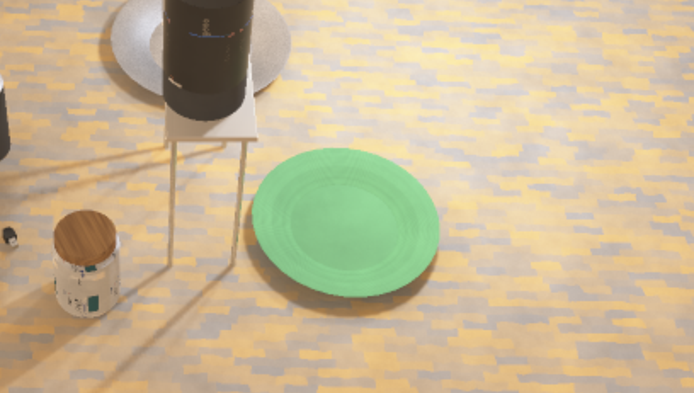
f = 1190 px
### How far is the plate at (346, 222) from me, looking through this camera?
1.48 m

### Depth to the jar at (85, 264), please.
1.26 m

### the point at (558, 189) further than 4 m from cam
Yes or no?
no

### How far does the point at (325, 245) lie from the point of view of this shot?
1.45 m

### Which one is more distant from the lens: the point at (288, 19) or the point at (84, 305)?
the point at (288, 19)

